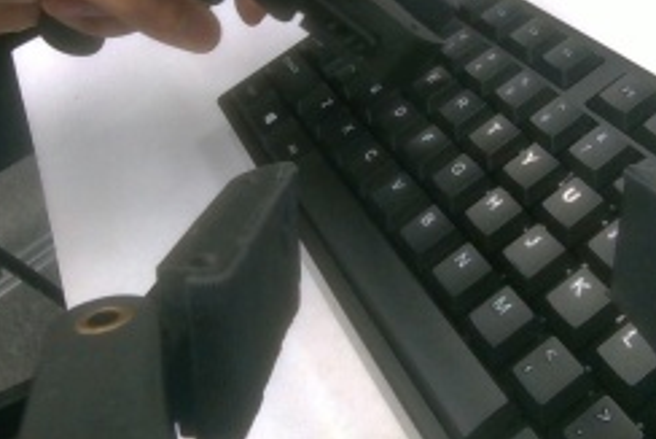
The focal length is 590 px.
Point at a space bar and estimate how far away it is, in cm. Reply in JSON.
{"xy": [466, 399], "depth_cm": 14.9}
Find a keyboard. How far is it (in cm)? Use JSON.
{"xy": [463, 165], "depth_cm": 19.3}
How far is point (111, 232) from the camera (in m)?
0.254
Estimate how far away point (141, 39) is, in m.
0.348
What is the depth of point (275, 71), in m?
0.260
